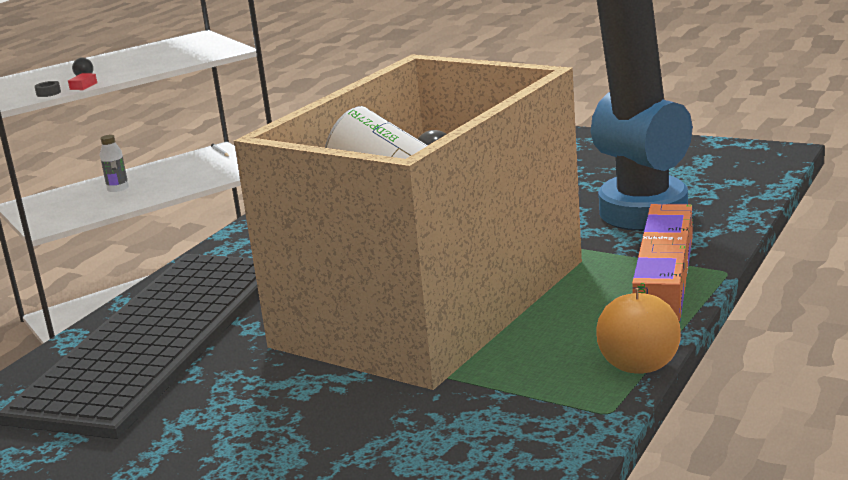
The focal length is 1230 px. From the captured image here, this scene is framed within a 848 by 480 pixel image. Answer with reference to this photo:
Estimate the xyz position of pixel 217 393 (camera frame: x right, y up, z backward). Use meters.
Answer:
(-0.195, -0.145, -1.166)

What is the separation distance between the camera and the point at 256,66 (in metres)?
4.672

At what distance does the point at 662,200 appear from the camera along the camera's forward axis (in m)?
1.404

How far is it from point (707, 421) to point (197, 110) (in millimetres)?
2527

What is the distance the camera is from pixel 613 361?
1108 mm

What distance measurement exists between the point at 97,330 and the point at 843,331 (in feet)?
5.316

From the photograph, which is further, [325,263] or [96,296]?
[96,296]

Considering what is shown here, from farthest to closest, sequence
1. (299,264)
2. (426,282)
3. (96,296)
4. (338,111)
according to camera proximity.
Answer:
(96,296)
(338,111)
(299,264)
(426,282)

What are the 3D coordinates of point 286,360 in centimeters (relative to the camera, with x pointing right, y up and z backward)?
(-13.5, -11.9, -121.3)

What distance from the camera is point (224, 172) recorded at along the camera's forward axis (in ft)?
9.022

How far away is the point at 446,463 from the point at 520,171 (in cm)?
32.2

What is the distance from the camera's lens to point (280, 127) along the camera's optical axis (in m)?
1.185

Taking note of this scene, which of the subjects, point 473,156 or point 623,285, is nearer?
point 473,156

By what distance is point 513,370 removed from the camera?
1.151 meters

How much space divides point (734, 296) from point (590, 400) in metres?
0.269

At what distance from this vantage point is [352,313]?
1.153 meters

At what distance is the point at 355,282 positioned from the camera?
1.135m
